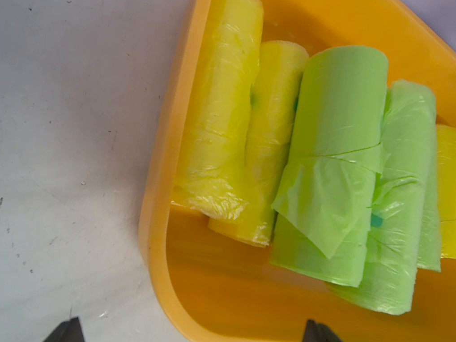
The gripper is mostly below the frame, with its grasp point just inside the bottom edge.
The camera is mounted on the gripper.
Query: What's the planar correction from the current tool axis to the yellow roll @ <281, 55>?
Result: Right 52 millimetres, up 61 millimetres.
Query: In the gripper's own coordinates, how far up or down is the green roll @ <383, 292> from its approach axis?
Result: Down 55 millimetres.
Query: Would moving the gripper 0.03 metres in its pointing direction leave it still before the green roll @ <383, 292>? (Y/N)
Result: Y.
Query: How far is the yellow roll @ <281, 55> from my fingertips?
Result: 174 millimetres.
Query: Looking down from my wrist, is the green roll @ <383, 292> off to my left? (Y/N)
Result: N.
